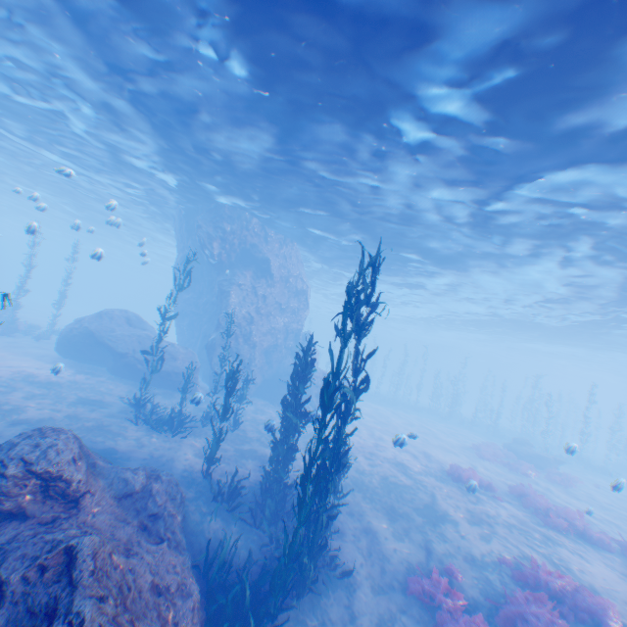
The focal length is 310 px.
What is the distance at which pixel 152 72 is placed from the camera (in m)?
11.0

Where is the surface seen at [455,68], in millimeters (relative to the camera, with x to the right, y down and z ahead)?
(3665, -6354, 8117)

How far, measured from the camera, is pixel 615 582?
10023 mm

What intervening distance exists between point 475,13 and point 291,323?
20.8 m

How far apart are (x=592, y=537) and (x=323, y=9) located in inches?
808

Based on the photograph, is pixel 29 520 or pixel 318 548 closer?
pixel 29 520

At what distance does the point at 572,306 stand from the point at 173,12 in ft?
96.2

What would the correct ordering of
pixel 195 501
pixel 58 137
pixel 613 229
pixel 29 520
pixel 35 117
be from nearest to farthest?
pixel 29 520
pixel 195 501
pixel 613 229
pixel 35 117
pixel 58 137

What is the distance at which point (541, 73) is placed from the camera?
25.3ft

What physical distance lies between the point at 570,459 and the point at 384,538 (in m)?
31.2

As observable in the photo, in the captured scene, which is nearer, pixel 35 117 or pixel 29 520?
pixel 29 520

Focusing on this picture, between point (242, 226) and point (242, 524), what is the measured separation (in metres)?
18.1

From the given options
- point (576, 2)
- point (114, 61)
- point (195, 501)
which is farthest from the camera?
point (114, 61)

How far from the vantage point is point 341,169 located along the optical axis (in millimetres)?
14000

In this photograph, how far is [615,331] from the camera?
2778 centimetres

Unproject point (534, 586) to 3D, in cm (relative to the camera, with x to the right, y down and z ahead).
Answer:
(634, 783, 900)

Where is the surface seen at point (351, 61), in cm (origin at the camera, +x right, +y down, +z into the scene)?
(104, -698, 868)

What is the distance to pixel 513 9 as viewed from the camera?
258 inches

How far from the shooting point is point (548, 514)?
1369cm

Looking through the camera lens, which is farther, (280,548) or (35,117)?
(35,117)

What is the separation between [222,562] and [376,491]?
23.5 ft

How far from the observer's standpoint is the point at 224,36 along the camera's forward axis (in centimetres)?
894

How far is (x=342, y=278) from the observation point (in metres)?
34.8
